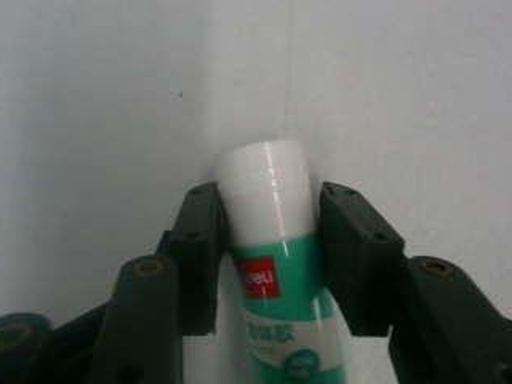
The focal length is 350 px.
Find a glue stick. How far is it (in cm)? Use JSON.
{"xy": [261, 172], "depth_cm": 8.5}
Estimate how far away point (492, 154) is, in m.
0.116
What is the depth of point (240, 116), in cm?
11.4
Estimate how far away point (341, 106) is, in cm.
11.5
